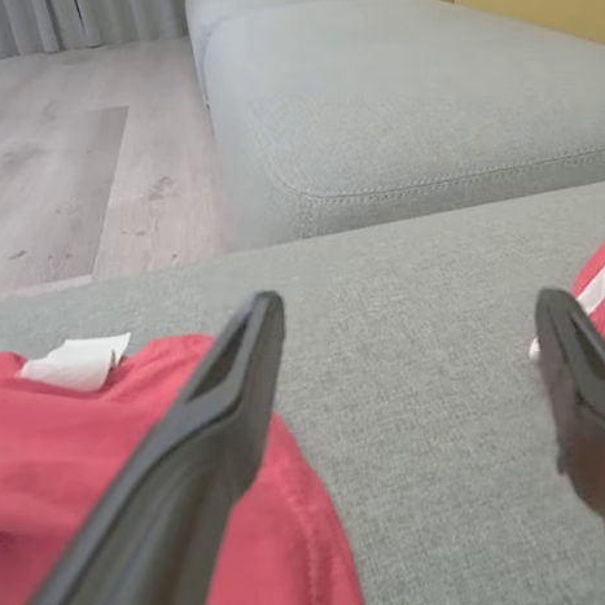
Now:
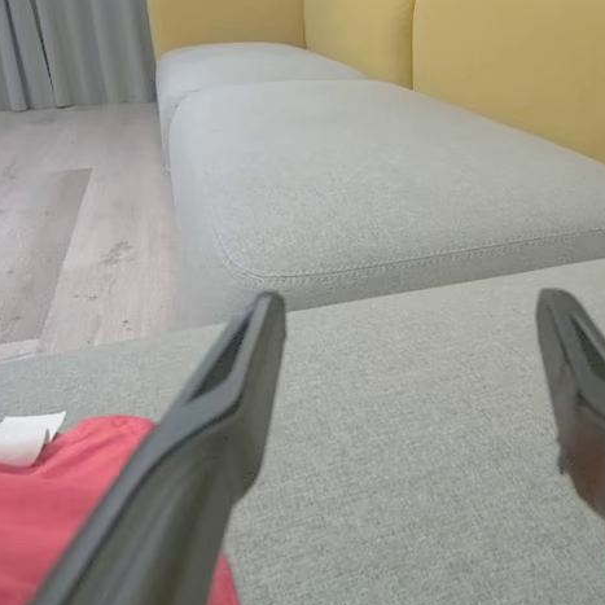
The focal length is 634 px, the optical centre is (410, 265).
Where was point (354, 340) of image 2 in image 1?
[432, 253]
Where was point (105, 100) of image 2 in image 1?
[136, 37]
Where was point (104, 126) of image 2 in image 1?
[137, 63]
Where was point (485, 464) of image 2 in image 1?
out of view
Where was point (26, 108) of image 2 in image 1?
[59, 48]
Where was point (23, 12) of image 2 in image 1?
out of view
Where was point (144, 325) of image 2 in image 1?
[193, 259]
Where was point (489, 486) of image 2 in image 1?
out of view
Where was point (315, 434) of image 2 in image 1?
[405, 352]
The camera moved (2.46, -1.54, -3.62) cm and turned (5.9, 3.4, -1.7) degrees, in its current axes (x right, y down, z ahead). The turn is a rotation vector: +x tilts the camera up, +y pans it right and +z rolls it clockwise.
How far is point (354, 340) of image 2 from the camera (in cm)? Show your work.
Same point in image 1: (432, 253)
Lens distortion: small
Corrected for the turn = (432, 253) rotated by (-5.9, -3.4, 1.7) degrees = (394, 319)
Parallax in x = 394 - 354 = 40 px
Pixels from centre = 394 - 410 = -16 px
Depth = (focal length × move right - pixels from centre × move ahead) / parallax = (634 × 2.46 - (-16) × (-3.62)) / 40 = (1559.64 - 57.92) / 40 = 1501.72 / 40 = 37.5 cm
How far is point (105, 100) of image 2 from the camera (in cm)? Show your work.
Same point in image 1: (136, 37)
Lens distortion: small
Corrected for the turn = (136, 37) rotated by (-5.9, -3.4, 1.7) degrees = (106, 95)
Parallax in y = 95 - 100 = -5 px, too small to triangulate
Depth ≈ 326.3 cm
